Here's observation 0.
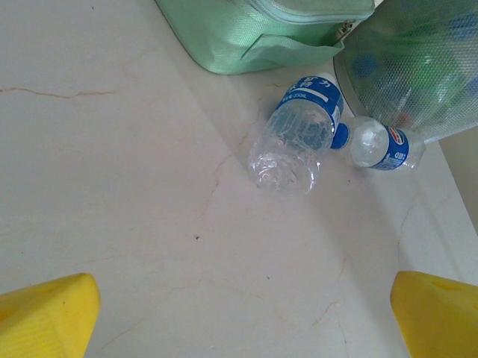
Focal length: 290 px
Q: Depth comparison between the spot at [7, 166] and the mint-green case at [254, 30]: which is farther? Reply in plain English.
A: The mint-green case at [254, 30] is further away.
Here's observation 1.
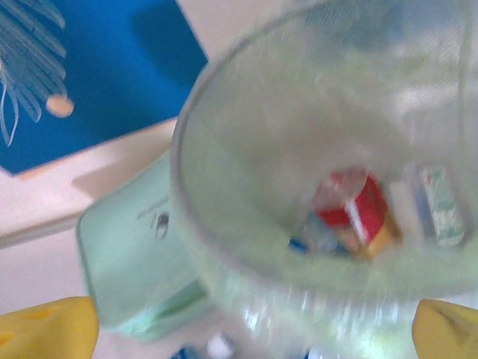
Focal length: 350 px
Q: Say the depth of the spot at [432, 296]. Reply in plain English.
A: Somewhere near 136 millimetres.
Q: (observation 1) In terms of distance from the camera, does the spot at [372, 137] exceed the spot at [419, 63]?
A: yes
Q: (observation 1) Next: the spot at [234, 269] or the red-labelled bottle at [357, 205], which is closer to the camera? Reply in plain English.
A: Looks like the spot at [234, 269].
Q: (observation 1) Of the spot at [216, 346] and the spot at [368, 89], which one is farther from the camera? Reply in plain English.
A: The spot at [216, 346], I'd say.
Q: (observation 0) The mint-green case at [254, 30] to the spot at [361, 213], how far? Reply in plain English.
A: Close to 238 millimetres.
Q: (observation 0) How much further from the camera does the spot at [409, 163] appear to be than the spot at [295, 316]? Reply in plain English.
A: The spot at [409, 163] is 122 millimetres farther back.
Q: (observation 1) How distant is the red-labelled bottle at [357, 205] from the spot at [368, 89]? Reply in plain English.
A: My estimate is 118 millimetres.
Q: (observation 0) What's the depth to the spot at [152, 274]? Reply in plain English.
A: Its depth is about 193 millimetres.
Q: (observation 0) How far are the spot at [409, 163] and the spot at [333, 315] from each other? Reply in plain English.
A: It comes to 218 millimetres.
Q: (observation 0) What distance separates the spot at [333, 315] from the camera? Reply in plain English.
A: It's 270 millimetres away.
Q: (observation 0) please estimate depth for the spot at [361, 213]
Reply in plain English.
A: Its depth is about 351 millimetres.
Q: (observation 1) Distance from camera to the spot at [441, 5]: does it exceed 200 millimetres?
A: yes
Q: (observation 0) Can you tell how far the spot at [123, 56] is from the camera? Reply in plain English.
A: Maybe 238 millimetres.
